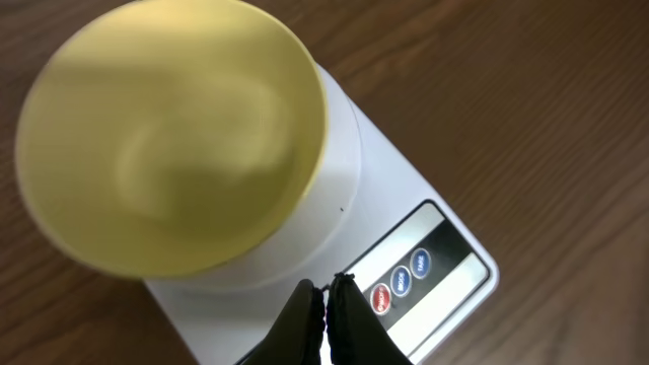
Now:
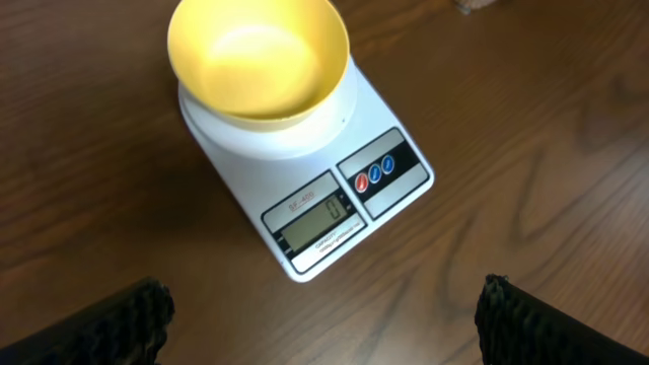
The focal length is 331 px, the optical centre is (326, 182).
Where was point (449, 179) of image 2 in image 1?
[521, 265]
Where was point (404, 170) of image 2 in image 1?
[448, 270]
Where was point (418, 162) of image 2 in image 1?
[470, 252]
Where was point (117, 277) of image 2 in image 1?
out of view
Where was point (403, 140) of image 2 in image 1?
[442, 219]
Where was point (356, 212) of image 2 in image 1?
hidden
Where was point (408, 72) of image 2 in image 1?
[441, 99]
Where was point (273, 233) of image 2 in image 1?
out of view
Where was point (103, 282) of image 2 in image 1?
out of view
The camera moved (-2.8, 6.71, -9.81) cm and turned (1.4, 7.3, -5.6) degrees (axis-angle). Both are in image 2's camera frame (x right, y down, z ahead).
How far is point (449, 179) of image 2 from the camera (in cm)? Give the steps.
Same point in image 1: (521, 265)
Lens distortion: small
With the camera's turn undone = (521, 265) rotated by (-1.4, -7.3, 5.6) degrees = (460, 284)
Disparity in y = 284 - 179 = 105 px
Pixels from centre = 284 - 182 = 102 px
Depth = (focal length * move down - pixels from centre * move ahead) / disparity = (331 * 6.71 - 102 * (-9.81)) / 105 = (2221.01 - (-1000.62)) / 105 = 3221.63 / 105 = 30.7 cm
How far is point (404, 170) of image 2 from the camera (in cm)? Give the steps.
Same point in image 1: (448, 270)
Lens distortion: small
With the camera's turn undone = (448, 270) rotated by (-1.4, -7.3, 5.6) degrees = (394, 285)
Disparity in y = 285 - 170 = 115 px
Pixels from centre = 285 - 182 = 103 px
Depth = (focal length * move down - pixels from centre * move ahead) / disparity = (331 * 6.71 - 103 * (-9.81)) / 115 = (2221.01 - (-1010.43)) / 115 = 3231.44 / 115 = 28.1 cm
